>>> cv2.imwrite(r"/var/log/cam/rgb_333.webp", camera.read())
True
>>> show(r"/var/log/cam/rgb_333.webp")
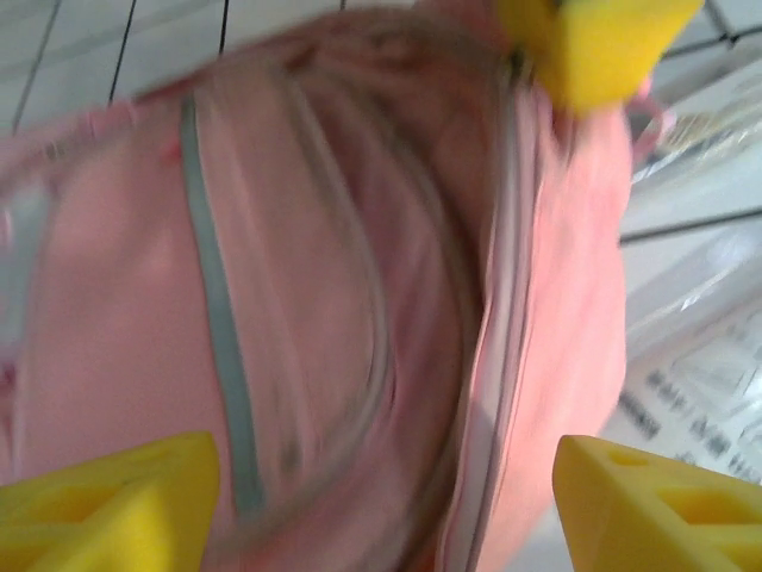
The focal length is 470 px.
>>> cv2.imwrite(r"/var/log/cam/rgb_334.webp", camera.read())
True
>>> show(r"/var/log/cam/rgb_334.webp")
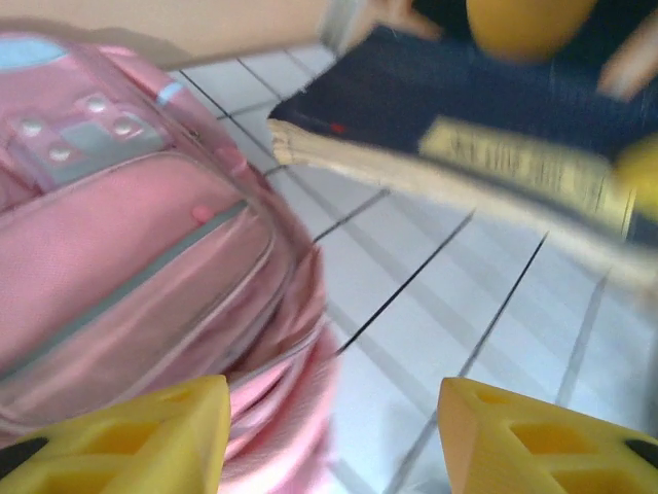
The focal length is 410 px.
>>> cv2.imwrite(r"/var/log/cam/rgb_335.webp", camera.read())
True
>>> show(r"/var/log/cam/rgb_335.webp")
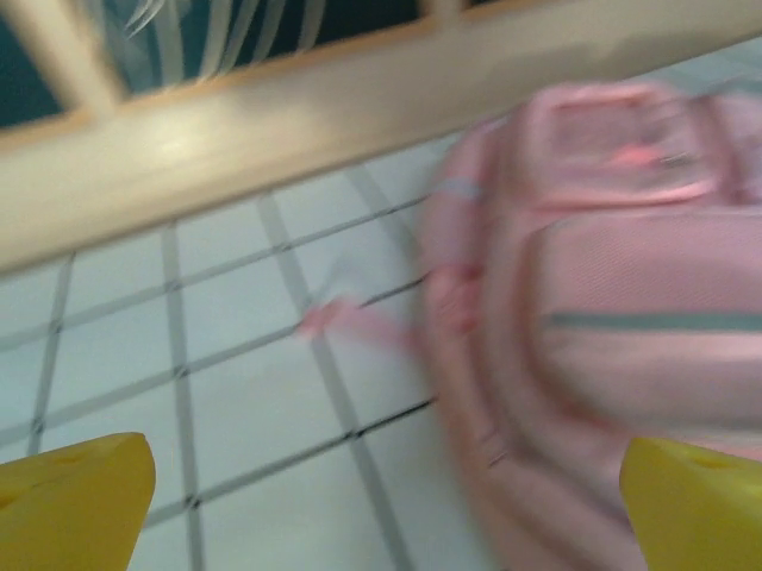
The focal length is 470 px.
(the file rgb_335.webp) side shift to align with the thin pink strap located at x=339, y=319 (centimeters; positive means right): -3.2
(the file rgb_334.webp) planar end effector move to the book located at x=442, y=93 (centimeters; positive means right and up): [6.0, 5.1]
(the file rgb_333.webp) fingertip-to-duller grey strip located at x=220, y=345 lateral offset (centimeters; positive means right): -6.1
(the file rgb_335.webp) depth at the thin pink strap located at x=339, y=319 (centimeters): 35.3
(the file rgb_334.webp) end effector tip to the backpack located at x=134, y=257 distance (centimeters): 22.4
